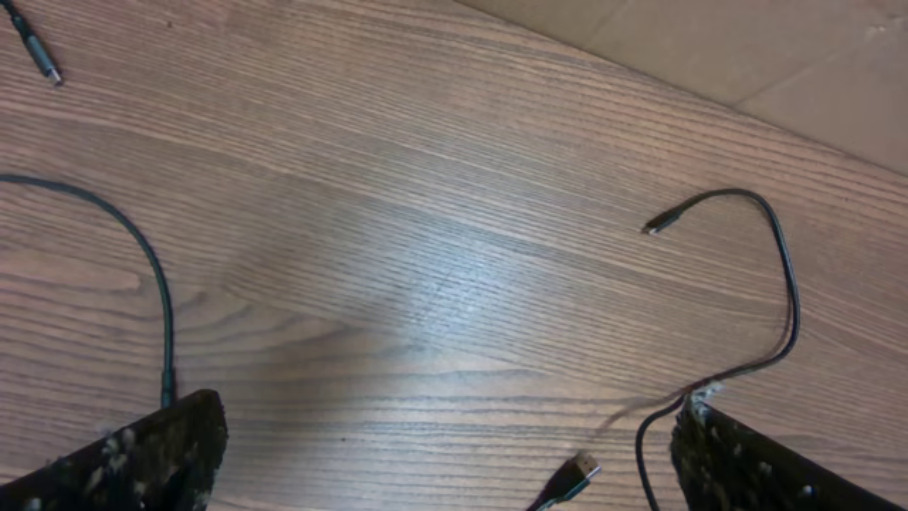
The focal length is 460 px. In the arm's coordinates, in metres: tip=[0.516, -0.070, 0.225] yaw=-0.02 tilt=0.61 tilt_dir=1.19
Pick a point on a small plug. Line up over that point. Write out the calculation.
Small plug: at (569, 481)
Going straight down, the gripper lands at: (375, 340)
Error right in the picture ~ 0.140 m
Error up in the picture ~ -0.102 m
Picture right, in the arm's axes = (cos(yaw), sin(yaw)) = (cos(-0.02), sin(-0.02)) = (1.000, -0.020)
Picture up, in the arm's axes = (-sin(yaw), cos(yaw)) = (0.020, 1.000)
Move = error right * picture right + error up * picture up = 0.140 * (1.000, -0.020) + (-0.102) * (0.020, 1.000) = (0.138, -0.105) m
Target = tip + move = (0.516, -0.070) + (0.138, -0.105) = (0.654, -0.175) m
Length of the move = sqrt(0.138**2 + (-0.105)**2) = 0.173 m
Lined up before the move (within 0.02 m)? 0.173 >= 0.02, so no
